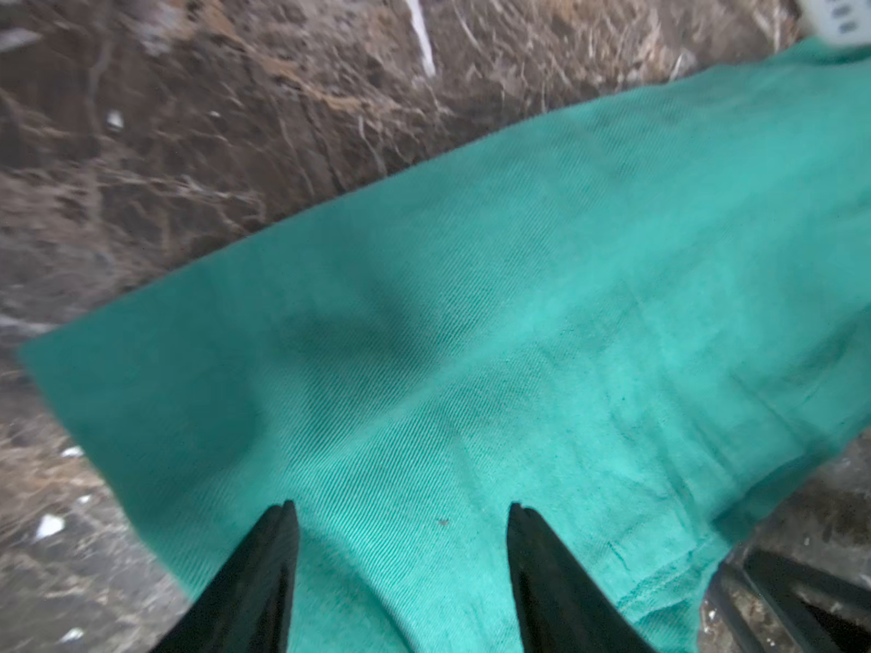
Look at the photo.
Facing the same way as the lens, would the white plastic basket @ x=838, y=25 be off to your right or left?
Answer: right
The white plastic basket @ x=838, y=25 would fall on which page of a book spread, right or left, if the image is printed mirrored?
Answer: left
